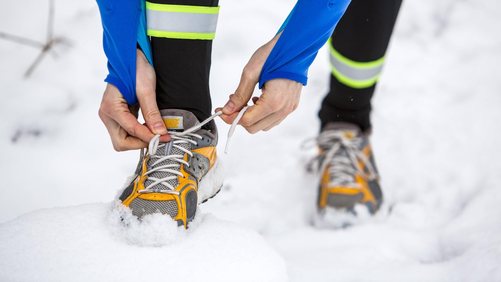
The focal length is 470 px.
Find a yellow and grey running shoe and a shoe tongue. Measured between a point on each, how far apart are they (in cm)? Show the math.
Yellow and grey running shoe: at (177, 169), depth ≈ 64.8 cm
Shoe tongue: at (169, 148), depth ≈ 65.6 cm
Gap across the image ≈ 3.1 cm
Depth gap = 65.6 - 64.8 = 0.8 cm
Straight-line distance = sqrt(gap across the image^2 + depth gap^2) = sqrt(3.1^2 + 0.8^2) = 3.2 cm
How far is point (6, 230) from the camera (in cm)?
58.1
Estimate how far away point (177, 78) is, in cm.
66.2
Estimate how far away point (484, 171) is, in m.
0.919
